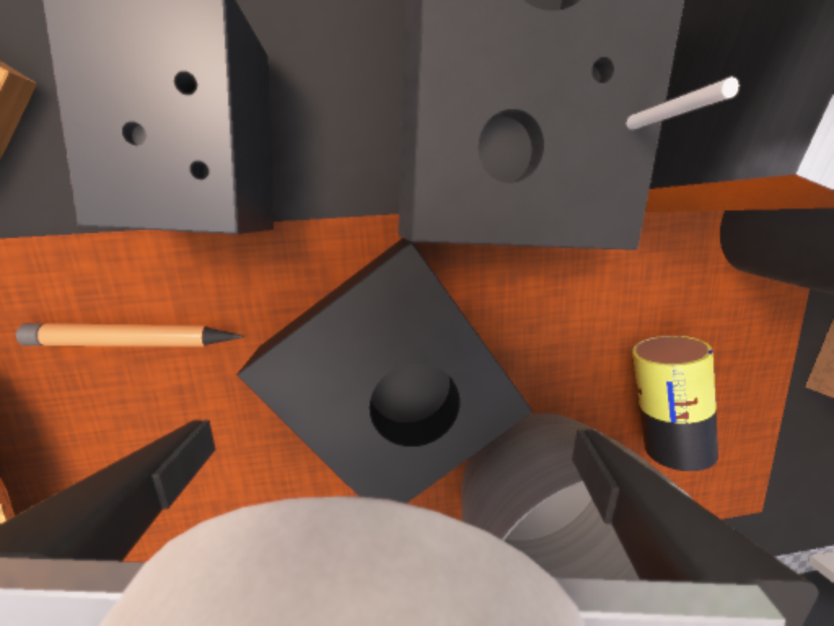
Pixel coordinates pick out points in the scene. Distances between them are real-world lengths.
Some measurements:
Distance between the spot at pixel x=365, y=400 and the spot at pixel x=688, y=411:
0.153 m
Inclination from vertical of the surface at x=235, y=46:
0 deg
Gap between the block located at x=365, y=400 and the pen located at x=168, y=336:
0.008 m
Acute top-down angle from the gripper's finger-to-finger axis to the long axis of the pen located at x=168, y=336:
3 deg
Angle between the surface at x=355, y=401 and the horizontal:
0 deg
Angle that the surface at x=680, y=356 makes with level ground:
89 deg
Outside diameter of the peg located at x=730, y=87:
0.004 m
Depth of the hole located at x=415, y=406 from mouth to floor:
0.020 m
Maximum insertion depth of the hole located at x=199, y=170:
0.009 m
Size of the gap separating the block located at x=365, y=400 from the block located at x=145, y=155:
0.036 m
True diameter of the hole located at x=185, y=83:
0.006 m
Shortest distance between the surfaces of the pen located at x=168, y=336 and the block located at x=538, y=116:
0.082 m
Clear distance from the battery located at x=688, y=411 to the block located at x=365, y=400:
0.064 m
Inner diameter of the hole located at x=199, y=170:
0.005 m
